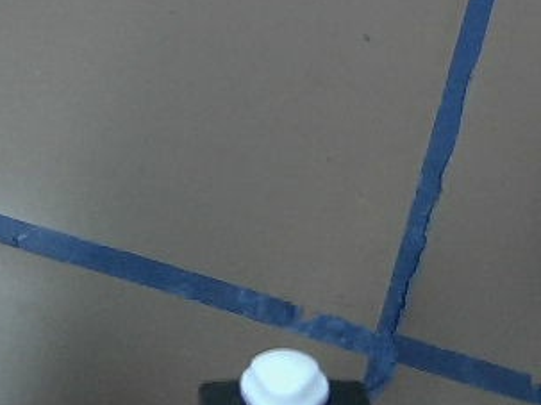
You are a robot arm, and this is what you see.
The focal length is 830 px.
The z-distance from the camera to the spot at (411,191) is 0.317 m.
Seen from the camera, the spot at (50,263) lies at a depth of 0.300 m.
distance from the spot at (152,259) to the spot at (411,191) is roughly 0.100 m
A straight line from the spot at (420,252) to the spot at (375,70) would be 0.071 m long.
